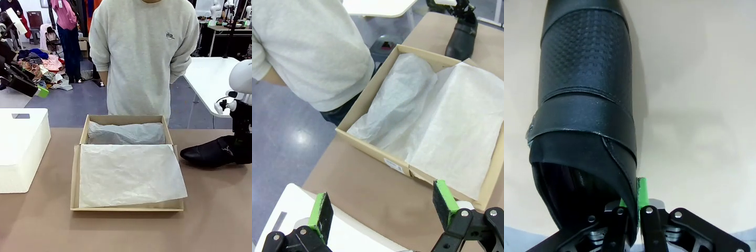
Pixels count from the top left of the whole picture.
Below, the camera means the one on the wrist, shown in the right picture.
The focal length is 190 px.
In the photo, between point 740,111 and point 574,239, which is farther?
point 740,111

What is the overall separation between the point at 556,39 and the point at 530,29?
12.0 cm

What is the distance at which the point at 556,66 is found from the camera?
113 mm

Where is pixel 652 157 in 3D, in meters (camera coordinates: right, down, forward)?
(0.026, 0.037, 0.221)

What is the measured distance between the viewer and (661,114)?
8.09 inches

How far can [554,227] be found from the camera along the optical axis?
28.4 centimetres

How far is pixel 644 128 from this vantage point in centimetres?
21.2

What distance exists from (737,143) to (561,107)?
7.80 inches

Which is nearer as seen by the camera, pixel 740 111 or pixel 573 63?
pixel 573 63

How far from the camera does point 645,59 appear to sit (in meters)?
0.191

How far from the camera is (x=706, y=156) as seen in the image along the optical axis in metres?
0.212

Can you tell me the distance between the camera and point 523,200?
0.276m

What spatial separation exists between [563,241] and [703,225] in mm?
71

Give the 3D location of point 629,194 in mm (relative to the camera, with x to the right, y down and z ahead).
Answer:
(0, 38, 102)

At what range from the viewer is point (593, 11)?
123mm

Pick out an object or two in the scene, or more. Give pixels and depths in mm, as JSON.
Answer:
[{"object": "shoe", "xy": [586, 94], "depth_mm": 104}]

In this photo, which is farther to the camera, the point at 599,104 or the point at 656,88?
the point at 656,88

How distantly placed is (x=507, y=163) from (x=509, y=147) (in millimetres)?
33
